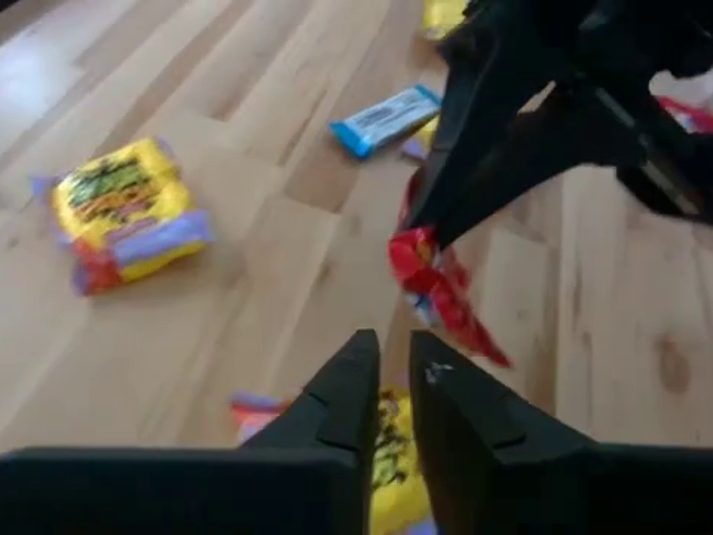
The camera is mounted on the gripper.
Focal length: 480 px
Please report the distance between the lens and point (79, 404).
~7.7 inches
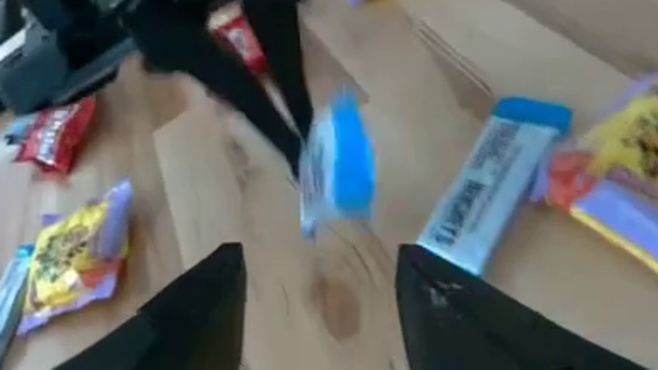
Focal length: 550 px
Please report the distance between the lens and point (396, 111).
~11.4 inches
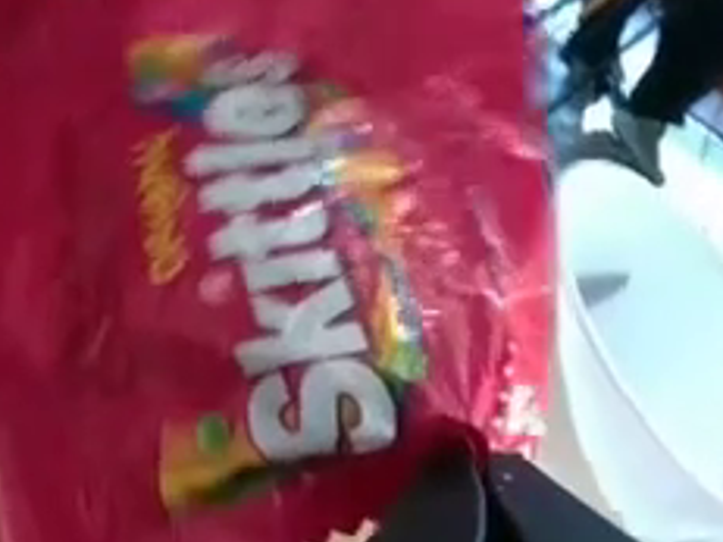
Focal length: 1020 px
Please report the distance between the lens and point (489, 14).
~5.2 inches
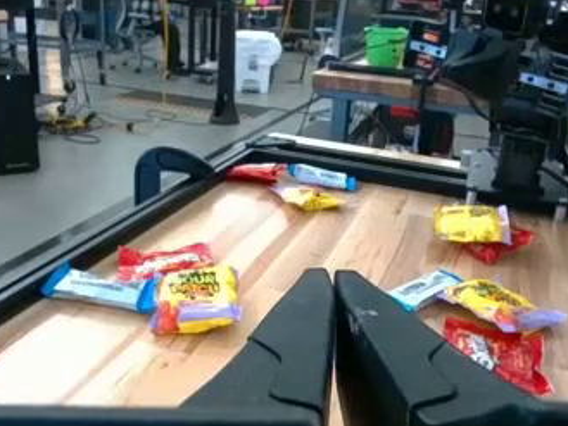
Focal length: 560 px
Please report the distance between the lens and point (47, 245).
~96.6 inches
